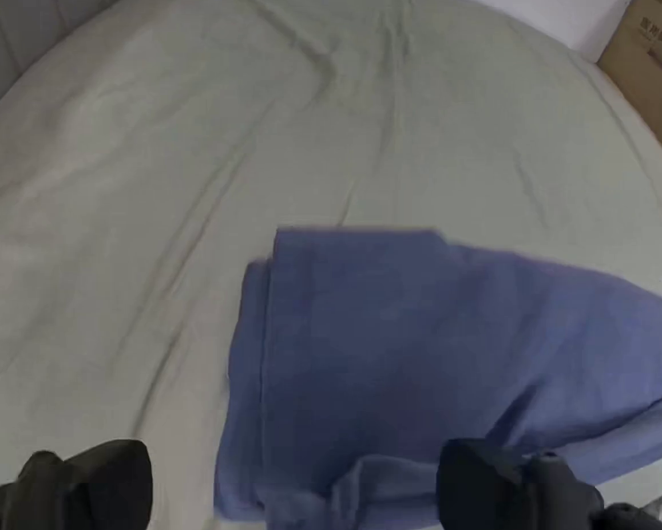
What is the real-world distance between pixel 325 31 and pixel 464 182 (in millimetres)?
287

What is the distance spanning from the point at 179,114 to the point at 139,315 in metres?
0.183

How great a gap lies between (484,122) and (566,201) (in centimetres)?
11.6

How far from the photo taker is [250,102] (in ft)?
0.848

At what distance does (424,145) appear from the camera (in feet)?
0.858

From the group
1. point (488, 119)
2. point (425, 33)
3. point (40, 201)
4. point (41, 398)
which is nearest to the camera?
point (41, 398)

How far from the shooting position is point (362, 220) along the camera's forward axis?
0.691 feet

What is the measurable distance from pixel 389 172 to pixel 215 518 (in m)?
0.243

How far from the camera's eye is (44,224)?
0.571 ft

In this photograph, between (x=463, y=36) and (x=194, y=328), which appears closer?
(x=194, y=328)

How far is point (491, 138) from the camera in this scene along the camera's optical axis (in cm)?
29.1

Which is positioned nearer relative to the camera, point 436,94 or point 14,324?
point 14,324

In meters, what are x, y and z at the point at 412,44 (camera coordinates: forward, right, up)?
(0.382, 0.119, 0.306)

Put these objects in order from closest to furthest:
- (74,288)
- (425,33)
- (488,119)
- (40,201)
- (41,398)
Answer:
1. (41,398)
2. (74,288)
3. (40,201)
4. (488,119)
5. (425,33)

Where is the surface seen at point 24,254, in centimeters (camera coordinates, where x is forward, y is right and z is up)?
(16.0, -21.3, 1.4)

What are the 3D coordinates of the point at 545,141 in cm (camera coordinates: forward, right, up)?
(32.1, 25.5, 15.1)

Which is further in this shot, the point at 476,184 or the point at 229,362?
the point at 476,184

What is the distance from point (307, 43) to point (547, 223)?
321 mm

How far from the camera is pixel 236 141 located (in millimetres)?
231

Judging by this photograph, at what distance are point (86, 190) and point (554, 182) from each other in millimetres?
418

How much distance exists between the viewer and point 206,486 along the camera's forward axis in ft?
0.393

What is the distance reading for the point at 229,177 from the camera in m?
0.212

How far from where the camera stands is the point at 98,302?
0.155m
